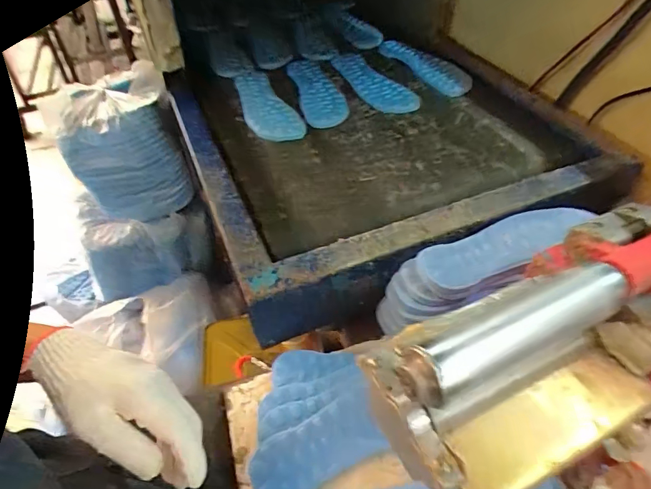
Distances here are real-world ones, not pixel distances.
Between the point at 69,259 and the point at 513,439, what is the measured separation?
126.4cm

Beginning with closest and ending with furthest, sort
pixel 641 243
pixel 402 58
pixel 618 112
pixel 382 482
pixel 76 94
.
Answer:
pixel 641 243, pixel 382 482, pixel 618 112, pixel 402 58, pixel 76 94

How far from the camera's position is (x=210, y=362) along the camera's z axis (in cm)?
86.0

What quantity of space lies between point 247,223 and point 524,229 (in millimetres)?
349

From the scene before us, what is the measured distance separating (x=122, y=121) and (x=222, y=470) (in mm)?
725

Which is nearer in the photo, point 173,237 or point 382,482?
point 382,482

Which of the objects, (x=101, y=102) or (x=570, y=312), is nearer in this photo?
(x=570, y=312)

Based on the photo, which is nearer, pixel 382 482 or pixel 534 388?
pixel 534 388

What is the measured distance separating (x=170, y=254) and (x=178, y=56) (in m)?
0.46

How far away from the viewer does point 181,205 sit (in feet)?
3.29

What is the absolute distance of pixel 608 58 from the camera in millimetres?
656

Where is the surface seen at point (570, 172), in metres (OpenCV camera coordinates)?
(0.346, -0.101, 0.615)

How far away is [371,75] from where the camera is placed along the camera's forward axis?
0.83 metres

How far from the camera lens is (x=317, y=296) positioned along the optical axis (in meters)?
0.51

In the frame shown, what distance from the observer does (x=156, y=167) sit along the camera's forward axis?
0.94m

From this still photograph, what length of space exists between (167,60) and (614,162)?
2.410 ft

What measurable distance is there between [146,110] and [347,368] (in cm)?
70.5

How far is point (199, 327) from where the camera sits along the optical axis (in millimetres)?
904

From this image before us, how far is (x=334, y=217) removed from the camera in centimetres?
57.7

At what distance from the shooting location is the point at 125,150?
3.049 feet

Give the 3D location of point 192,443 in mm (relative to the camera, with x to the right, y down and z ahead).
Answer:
(-100, 149, 328)

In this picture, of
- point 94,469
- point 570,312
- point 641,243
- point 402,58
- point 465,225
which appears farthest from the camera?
point 402,58

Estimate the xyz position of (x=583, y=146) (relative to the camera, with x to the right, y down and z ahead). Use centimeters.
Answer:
(39.3, -14.9, 66.4)
